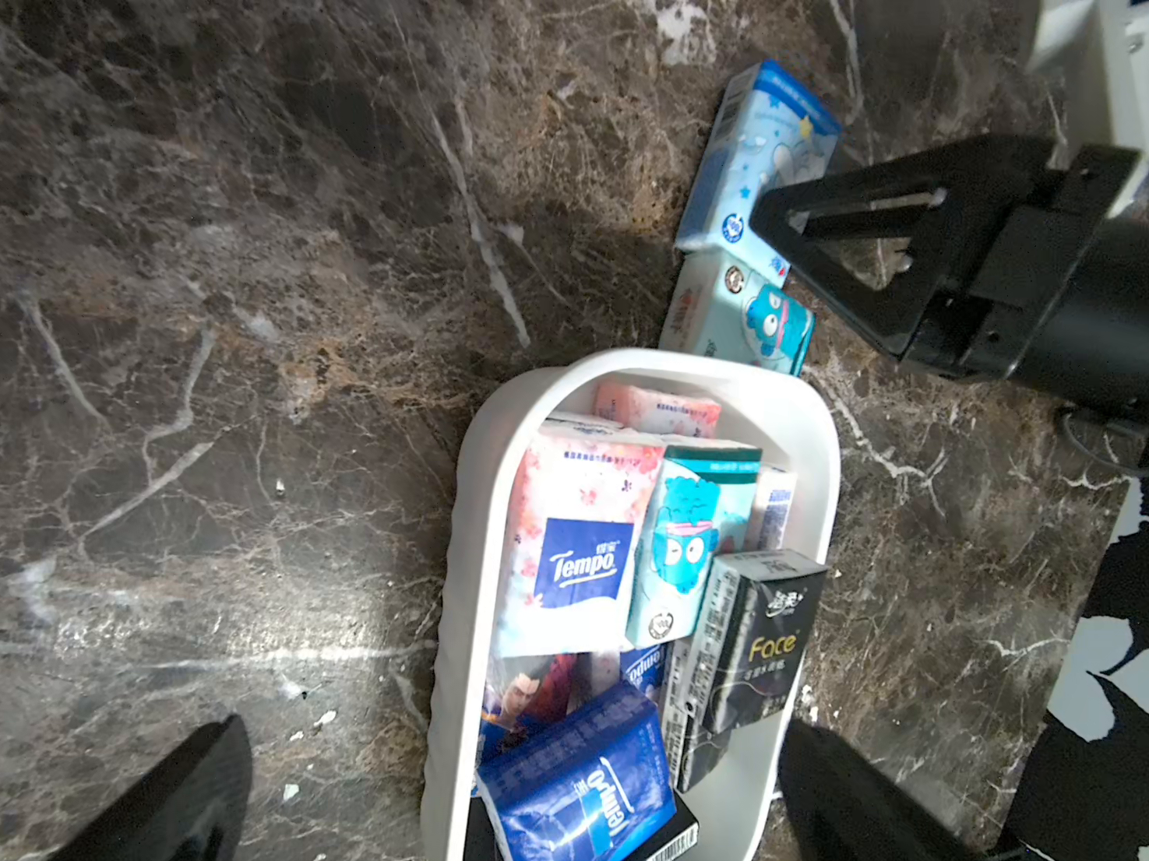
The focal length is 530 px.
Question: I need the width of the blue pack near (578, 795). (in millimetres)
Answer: 70

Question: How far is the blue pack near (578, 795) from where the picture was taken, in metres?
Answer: 0.196

